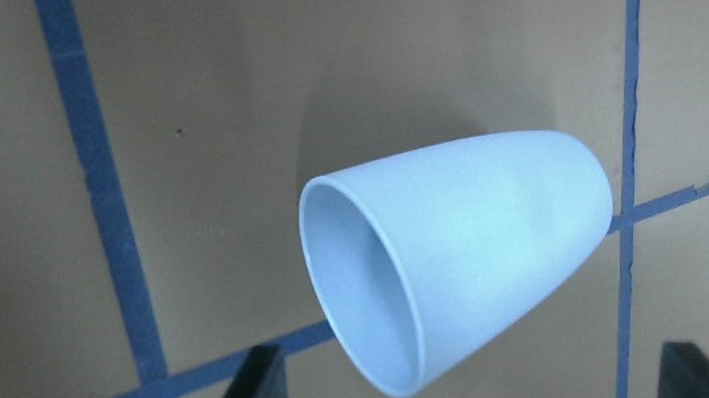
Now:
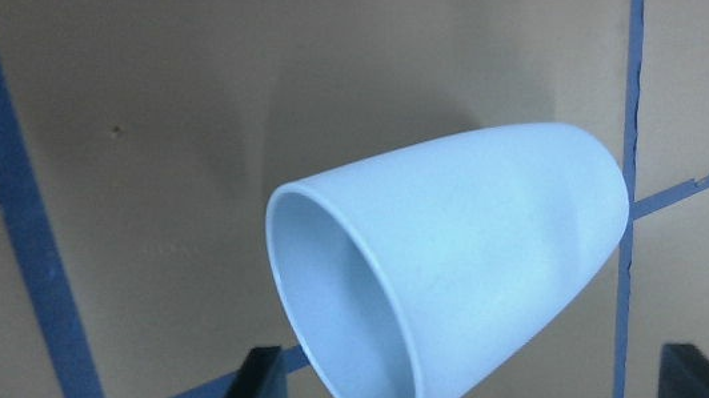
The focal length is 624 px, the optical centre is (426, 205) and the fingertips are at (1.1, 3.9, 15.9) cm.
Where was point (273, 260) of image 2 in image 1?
[305, 242]
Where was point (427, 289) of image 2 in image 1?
[431, 269]
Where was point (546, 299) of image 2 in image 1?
[534, 280]
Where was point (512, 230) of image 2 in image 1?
[505, 221]
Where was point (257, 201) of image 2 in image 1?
[293, 192]
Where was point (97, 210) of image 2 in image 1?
[162, 197]
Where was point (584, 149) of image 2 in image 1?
[573, 154]
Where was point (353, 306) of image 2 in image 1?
[372, 285]
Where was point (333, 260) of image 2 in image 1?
[356, 243]
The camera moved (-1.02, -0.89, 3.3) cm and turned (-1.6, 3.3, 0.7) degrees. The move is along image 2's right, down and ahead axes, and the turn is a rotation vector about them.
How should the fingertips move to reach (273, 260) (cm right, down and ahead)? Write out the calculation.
In image 1: (305, 242)
Lens distortion: small
Corrected for the turn = (305, 242) rotated by (1.6, -3.3, -0.7) degrees = (268, 227)
Shift in y = 227 - 260 = -33 px
Pixels from centre = 227 - 205 = 22 px
Depth = (focal length × move down - pixels from centre × move ahead) / shift = (624 × (-0.89) - 22 × 3.3) / (-33) = (-555.36 - 72.6) / (-33) = -627.96 / (-33) = 19.0 cm
Right of the camera = (x - centre x) × depth / focal length = (273 - 426) × 19.0 / 624 = -4.7 cm
Down from the camera = (y - centre y) × depth / focal length = (260 - 205) × 19.0 / 624 = 1.7 cm
Offset = (right, down, depth) - fingertips = (-4.7, 1.7, 19.0) - (1.1, 3.9, 15.9) = (-5.8, -2.2, 3.1) cm
Between the fingers? no
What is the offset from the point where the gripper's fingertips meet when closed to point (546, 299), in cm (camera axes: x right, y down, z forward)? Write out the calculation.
In image 1: (534, 280)
Lens distortion: small
Corrected for the turn = (534, 280) rotated by (1.6, -3.3, -0.7) degrees = (498, 261)
Shift in x = 498 - 546 = -48 px
Pixels from centre = 498 - 426 = 72 px
Depth = (focal length × move right - pixels from centre × move ahead) / shift = (624 × (-1.02) - 72 × 3.3) / (-48) = (-636.48 - 237.6) / (-48) = -874.08 / (-48) = 18.2 cm
Right of the camera = (x - centre x) × depth / focal length = (546 - 426) × 18.2 / 624 = 3.5 cm
Down from the camera = (y - centre y) × depth / focal length = (299 - 205) × 18.2 / 624 = 2.7 cm
Offset = (right, down, depth) - fingertips = (3.5, 2.7, 18.2) - (1.1, 3.9, 15.9) = (2.4, -1.2, 2.3) cm
Between the fingers? no
